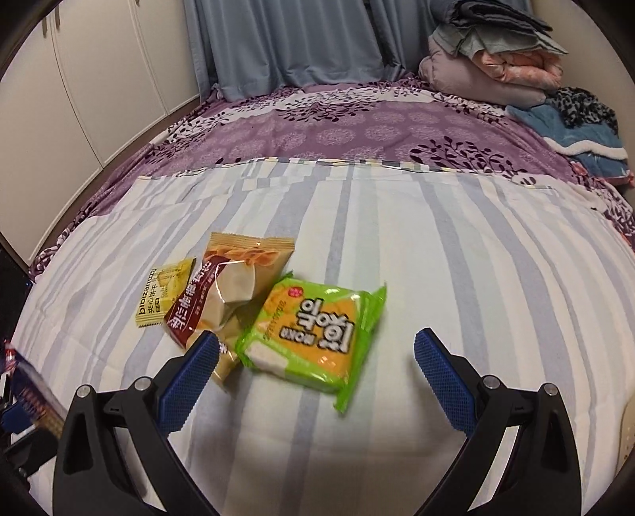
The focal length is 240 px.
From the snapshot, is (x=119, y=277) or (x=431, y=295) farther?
(x=119, y=277)

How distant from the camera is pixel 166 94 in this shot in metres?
0.770

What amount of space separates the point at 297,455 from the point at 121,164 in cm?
103.9

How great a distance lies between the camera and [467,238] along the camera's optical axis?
19.1 centimetres

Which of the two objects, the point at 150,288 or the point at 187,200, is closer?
the point at 150,288

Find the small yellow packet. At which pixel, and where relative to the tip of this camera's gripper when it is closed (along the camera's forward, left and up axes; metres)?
(164, 291), offset (0.052, 0.133, 0.011)

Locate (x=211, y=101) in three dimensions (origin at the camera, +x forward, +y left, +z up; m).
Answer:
(1.024, 0.570, 0.873)

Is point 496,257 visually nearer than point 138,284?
Yes

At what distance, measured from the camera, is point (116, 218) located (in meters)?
0.377

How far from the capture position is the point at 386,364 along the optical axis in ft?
0.428

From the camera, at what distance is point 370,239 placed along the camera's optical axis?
207 mm

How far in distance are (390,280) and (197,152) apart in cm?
70.1

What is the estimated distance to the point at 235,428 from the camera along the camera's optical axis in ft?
0.373

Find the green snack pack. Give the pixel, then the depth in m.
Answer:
(315, 335), 0.125 m

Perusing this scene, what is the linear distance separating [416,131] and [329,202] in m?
0.436

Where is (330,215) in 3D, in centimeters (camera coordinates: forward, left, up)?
(23.9, -1.3, 4.6)

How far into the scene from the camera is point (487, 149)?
1.456 feet

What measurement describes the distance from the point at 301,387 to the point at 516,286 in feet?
0.579

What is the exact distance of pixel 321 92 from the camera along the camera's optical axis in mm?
848
